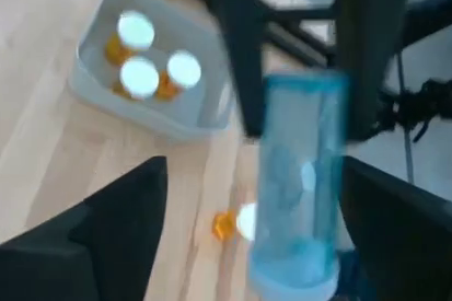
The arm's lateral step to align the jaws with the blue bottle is 1.0 cm right.
